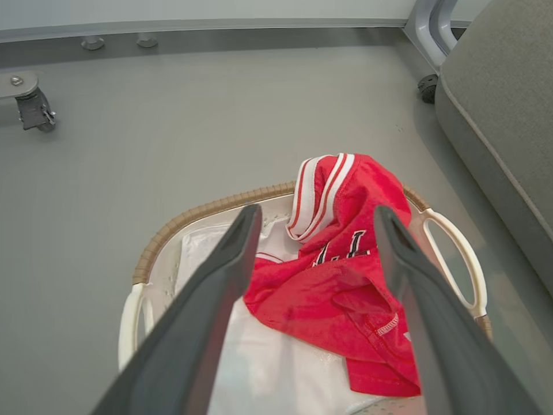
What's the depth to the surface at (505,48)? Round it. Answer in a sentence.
Along the camera's viewing axis, the surface at (505,48) is 33cm out.
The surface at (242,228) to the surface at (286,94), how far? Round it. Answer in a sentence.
The distance of the surface at (242,228) from the surface at (286,94) is about 51cm.
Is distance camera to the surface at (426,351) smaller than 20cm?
Yes
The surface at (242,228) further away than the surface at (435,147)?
No
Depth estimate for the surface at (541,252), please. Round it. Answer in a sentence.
From the lens, the surface at (541,252) is about 36cm away.
